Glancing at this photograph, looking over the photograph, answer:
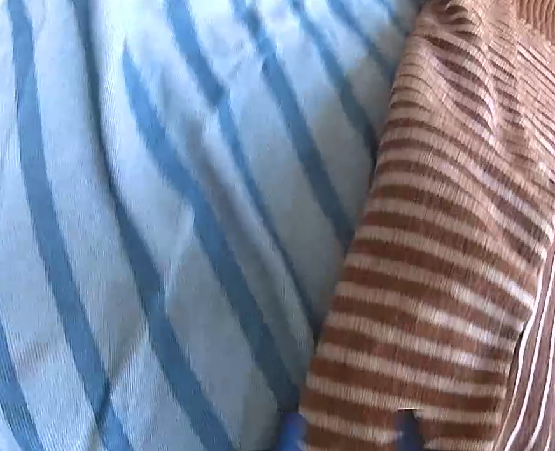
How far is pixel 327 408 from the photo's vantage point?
0.149m

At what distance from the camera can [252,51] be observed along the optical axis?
8.47 inches

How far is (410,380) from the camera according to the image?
14.9cm

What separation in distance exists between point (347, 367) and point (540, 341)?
14.8 cm

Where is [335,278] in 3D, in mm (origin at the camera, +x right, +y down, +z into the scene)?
(28, 25, 185)

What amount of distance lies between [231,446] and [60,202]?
5.35 inches

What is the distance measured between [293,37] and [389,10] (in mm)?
96

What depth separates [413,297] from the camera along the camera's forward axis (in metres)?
0.158

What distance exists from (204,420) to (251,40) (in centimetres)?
20.4

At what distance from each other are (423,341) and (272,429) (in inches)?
3.06

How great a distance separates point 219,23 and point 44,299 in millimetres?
176

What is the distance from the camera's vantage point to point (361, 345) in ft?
0.509

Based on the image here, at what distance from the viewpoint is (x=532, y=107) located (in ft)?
0.937

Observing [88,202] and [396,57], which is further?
[396,57]

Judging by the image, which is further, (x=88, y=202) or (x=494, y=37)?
(x=494, y=37)

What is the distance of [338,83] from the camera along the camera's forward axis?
8.87 inches

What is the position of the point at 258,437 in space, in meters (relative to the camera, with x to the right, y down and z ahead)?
(-0.011, 0.091, 0.154)

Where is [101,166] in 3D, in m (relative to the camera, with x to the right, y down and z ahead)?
(-0.085, -0.032, 0.174)

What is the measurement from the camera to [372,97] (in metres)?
0.229

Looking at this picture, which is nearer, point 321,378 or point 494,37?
point 321,378

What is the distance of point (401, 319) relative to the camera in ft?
0.510
